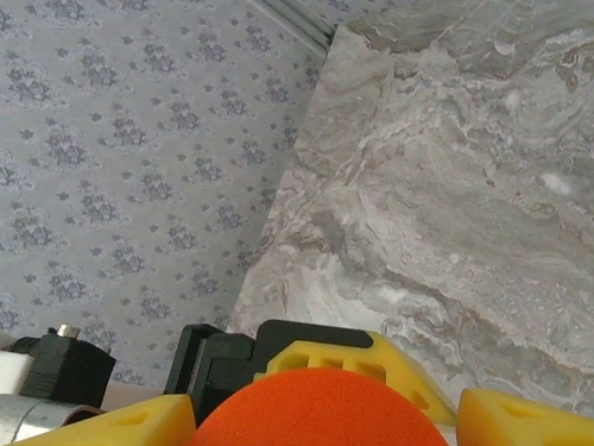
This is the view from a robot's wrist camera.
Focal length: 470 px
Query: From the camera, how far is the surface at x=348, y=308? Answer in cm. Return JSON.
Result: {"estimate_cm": 54.1}
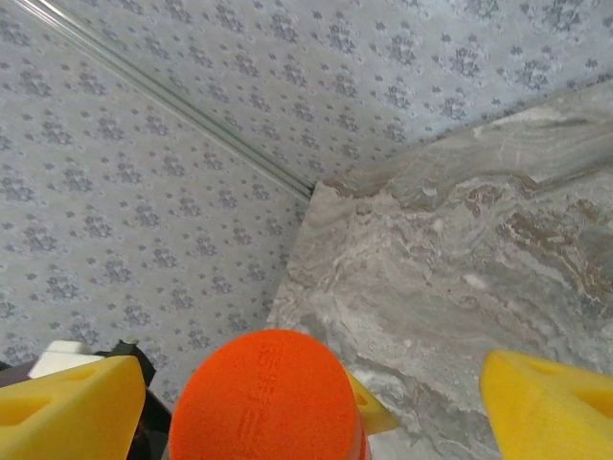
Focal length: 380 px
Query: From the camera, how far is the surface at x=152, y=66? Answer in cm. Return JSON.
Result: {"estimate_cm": 71.7}
